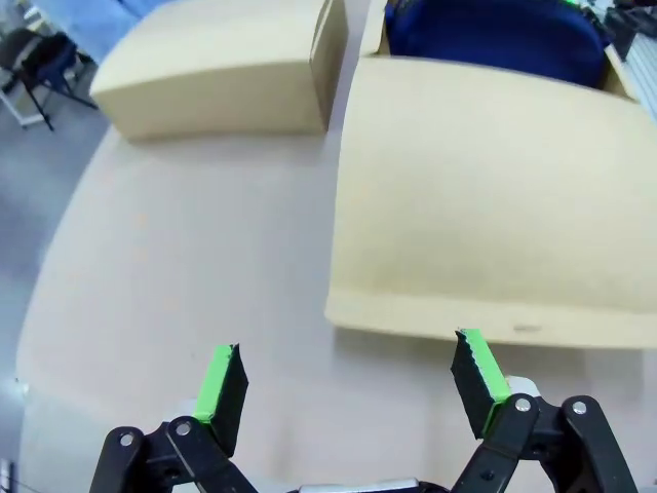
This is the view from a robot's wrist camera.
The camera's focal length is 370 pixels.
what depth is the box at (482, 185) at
Depth: 203 millimetres.
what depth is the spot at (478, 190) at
Depth: 203 millimetres.
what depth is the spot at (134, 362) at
Depth: 263 millimetres.
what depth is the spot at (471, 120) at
Depth: 220 millimetres.
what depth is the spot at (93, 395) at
Depth: 254 millimetres.
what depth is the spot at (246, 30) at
Depth: 293 millimetres.
